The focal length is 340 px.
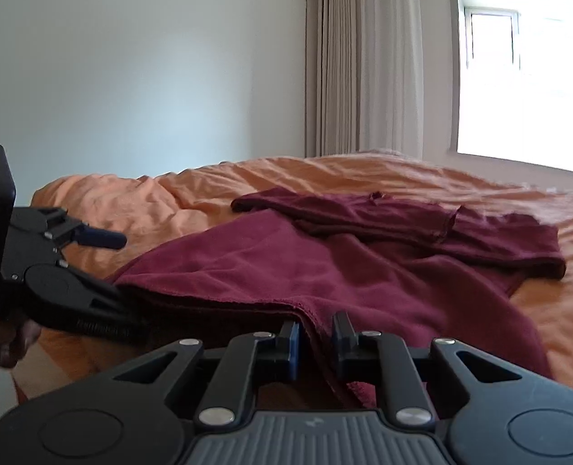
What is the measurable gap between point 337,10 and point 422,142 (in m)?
1.529

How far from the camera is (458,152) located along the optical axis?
253.9cm

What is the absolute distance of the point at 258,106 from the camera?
8.468ft

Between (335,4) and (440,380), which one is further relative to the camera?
(335,4)

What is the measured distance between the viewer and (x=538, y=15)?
200.1cm

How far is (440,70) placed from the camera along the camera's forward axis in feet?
7.984

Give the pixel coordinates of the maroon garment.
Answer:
[312,278]

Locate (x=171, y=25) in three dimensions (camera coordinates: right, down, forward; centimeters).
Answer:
(-75.8, -130.5, 174.8)

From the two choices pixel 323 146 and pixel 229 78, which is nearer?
pixel 229 78

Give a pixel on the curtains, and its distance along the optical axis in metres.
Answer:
[357,61], 2.735 metres

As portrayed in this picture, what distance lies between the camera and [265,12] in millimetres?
2380

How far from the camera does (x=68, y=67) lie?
1295 millimetres

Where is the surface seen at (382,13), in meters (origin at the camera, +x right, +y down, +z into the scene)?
(0.818, -1.987, 2.459)

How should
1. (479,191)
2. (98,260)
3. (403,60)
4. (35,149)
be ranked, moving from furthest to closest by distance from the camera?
(403,60), (35,149), (479,191), (98,260)

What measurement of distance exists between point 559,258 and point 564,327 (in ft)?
0.397

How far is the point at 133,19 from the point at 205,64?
650 millimetres

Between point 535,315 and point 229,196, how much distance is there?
546 millimetres

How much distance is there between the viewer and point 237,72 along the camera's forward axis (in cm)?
230.8

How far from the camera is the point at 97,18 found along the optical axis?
1331mm
